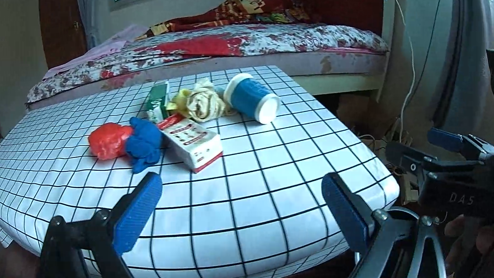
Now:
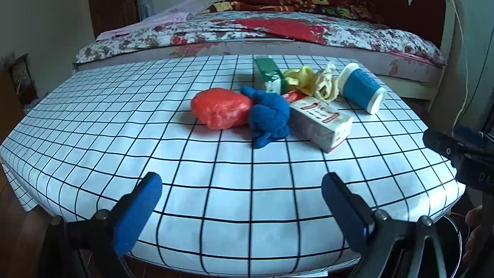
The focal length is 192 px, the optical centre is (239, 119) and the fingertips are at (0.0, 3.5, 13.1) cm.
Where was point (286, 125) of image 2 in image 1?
[157, 149]
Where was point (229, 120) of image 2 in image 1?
[112, 151]
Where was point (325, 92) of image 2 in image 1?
[200, 111]
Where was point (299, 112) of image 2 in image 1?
[167, 137]
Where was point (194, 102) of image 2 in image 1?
[90, 137]
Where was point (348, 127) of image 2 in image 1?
[215, 145]
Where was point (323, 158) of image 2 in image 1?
[190, 178]
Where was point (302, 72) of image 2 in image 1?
[179, 95]
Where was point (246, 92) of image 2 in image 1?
[132, 122]
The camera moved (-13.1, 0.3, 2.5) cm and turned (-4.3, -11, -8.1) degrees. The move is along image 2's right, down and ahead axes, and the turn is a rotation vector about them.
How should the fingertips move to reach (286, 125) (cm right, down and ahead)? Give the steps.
Same point in image 1: (157, 149)
Lens distortion: too large to triangulate
Estimated depth ≈ 24.7 cm
Right of the camera ≈ 6.2 cm
Down from the camera ≈ 0.7 cm
From the fingertips = (right, down, depth) − fingertips = (6.2, 0.7, 24.7) − (0.0, 3.5, 13.1) = (6.2, -2.8, 11.6) cm
Between the fingers? no
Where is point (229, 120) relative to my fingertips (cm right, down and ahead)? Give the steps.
Same point in image 1: (112, 151)
Lens distortion: too large to triangulate
Estimated depth ≈ 24.6 cm
Right of the camera = (x − centre x) × depth / focal length = (229 − 239) × 24.6 / 192 = -1.3 cm
Down from the camera = (y − centre y) × depth / focal length = (120 − 119) × 24.6 / 192 = 0.1 cm
From the fingertips = (right, down, depth) − fingertips = (-1.3, 0.1, 24.6) − (0.0, 3.5, 13.1) = (-1.3, -3.4, 11.5) cm
Between the fingers? no
